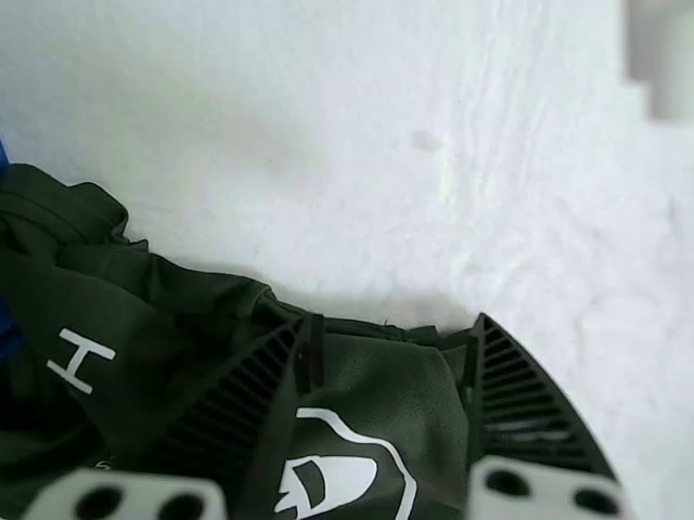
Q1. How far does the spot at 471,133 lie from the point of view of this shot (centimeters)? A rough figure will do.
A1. Approximately 19 centimeters

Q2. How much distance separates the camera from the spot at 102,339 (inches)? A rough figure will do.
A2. Approximately 7 inches

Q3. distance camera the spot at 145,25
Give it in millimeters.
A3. Approximately 186 millimeters

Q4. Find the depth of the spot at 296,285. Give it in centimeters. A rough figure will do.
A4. Approximately 21 centimeters

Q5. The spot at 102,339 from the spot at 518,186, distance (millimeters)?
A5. Approximately 163 millimeters

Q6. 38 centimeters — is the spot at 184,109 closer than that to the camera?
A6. Yes

